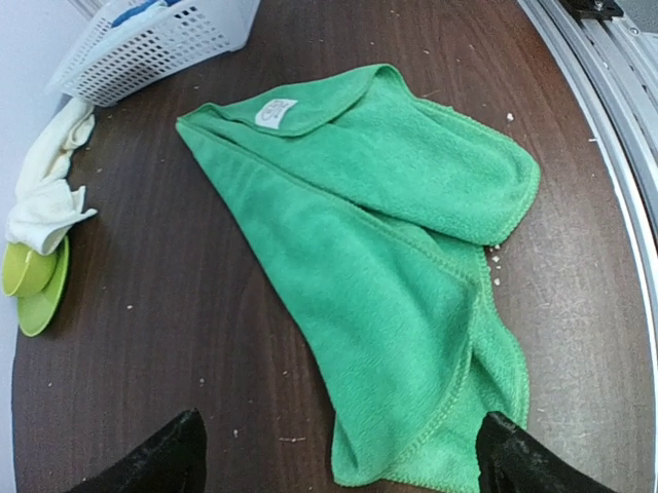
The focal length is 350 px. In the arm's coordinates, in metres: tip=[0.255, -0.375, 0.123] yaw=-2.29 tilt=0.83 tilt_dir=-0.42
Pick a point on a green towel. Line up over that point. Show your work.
Green towel: at (366, 194)
Where the gripper would land: (393, 411)
Gap right in the image ≈ -0.011 m
Gap up in the image ≈ 0.130 m
Image right, in the arm's axes = (cos(yaw), sin(yaw)) = (cos(-2.29), sin(-2.29)) = (-0.659, -0.752)
Image up, in the arm's axes = (-sin(yaw), cos(yaw)) = (0.752, -0.659)
Move = gap right × image right + gap up × image up = -0.011 × (-0.659, -0.752) + 0.130 × (0.752, -0.659) = (0.105, -0.077) m
Target = tip + move = (0.255, -0.375) + (0.105, -0.077) = (0.360, -0.452) m
Distance to move = √(0.105² + (-0.077)²) = 0.130 m
Lined up before moving (within 0.02 m)? 0.130 ≥ 0.02, so no
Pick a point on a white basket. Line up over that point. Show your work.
White basket: at (190, 31)
Where the gripper would land: (393, 411)
Gap right in the image ≈ -0.191 m
Gap up in the image ≈ 0.361 m
Image right, in the arm's axes = (cos(yaw), sin(yaw)) = (cos(-2.29), sin(-2.29)) = (-0.659, -0.752)
Image up, in the arm's axes = (-sin(yaw), cos(yaw)) = (0.752, -0.659)
Move = gap right × image right + gap up × image up = -0.191 × (-0.659, -0.752) + 0.361 × (0.752, -0.659) = (0.397, -0.094) m
Target = tip + move = (0.255, -0.375) + (0.397, -0.094) = (0.652, -0.469) m
Distance to move = √(0.397² + (-0.094)²) = 0.408 m
Lined up before moving (within 0.02 m)? 0.408 ≥ 0.02, so no
